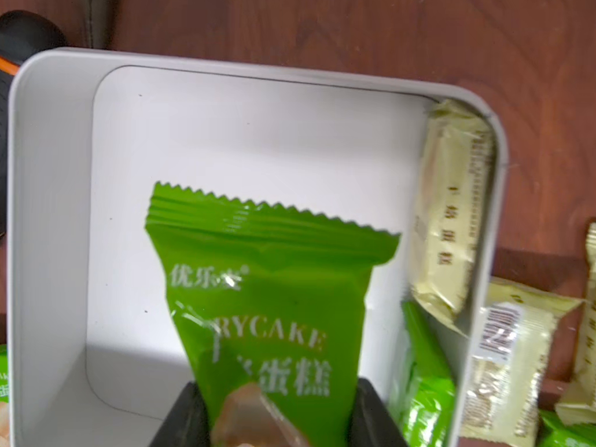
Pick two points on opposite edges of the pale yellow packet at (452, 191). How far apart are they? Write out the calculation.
Real size ≈ 7.2 cm
Edges: (435, 315), (465, 108)
Size in the image = √((465 − 435)² + (315 − 108)²) = 209 px
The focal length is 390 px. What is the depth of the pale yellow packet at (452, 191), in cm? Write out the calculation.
Distance from the camera = focal length × real size ÷ size in the image = 390 × 7.2 ÷ 209 = 13.4 cm
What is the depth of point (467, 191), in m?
0.139
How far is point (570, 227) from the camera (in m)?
0.184
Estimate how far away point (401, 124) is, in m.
0.188
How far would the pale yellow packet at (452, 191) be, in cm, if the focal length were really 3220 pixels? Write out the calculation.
Distance from the camera = focal length × real size ÷ size in the image = 3220 × 7.2 ÷ 209 = 110.9 cm
